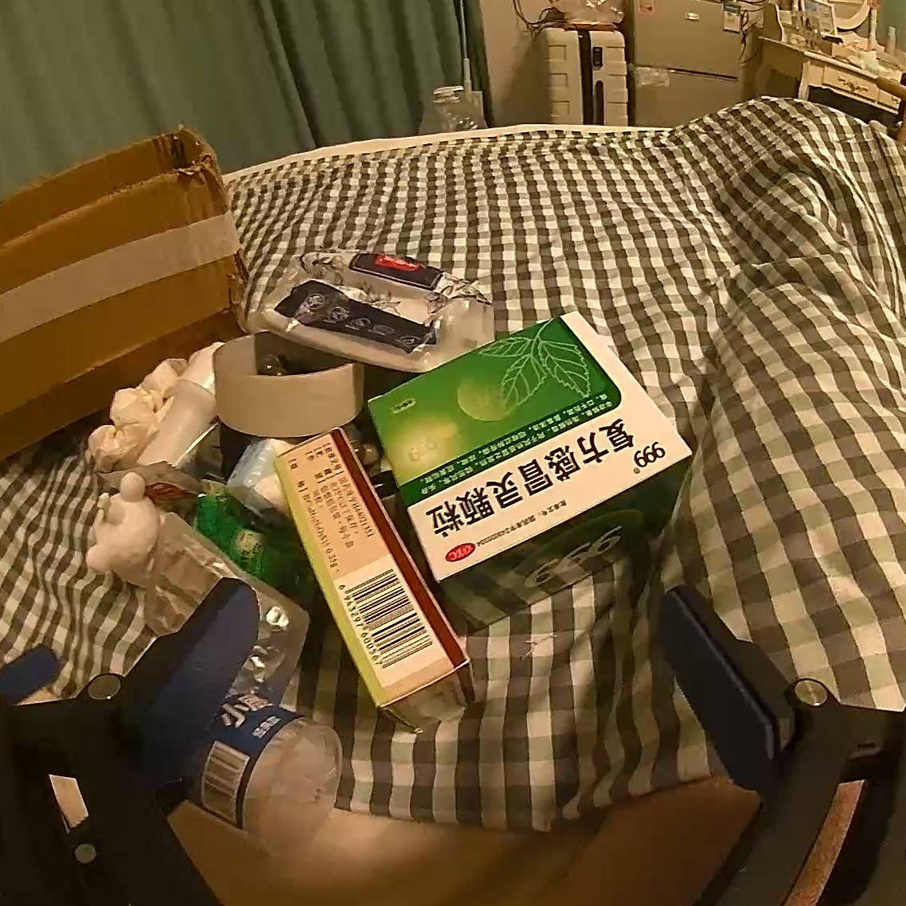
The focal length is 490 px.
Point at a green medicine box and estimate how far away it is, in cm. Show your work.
Position in the image: (536, 465)
Opposite edges: (409, 518), (658, 410)
Size in pixels = √((658 − 409)² + (518 − 410)²) = 271 px
True size ≈ 8.7 cm
Depth = focal length × true size ÷ size in pixels = 490 × 8.7 ÷ 271 = 15.7 cm
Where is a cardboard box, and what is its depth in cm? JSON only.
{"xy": [408, 655], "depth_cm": 12.7}
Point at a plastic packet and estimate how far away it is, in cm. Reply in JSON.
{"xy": [369, 306], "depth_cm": 24.6}
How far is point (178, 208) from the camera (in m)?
0.232
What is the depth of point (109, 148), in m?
0.874
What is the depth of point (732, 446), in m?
0.179
